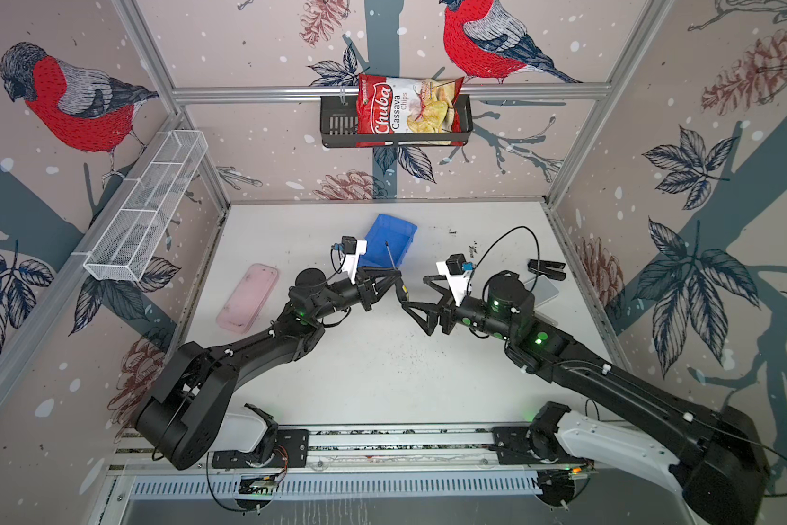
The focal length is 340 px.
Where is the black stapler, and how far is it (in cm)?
(550, 269), 102.1 cm
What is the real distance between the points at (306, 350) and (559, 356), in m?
0.431
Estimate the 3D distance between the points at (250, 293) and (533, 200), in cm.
102.4
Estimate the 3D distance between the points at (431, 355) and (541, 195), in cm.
76.1
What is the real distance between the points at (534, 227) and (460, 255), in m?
0.668
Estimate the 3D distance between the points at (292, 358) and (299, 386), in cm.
28.9
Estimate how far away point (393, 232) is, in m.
1.135
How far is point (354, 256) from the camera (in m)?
0.692
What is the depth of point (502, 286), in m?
0.576
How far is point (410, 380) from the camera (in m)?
0.847
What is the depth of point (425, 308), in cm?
63.5
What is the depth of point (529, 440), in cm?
73.3
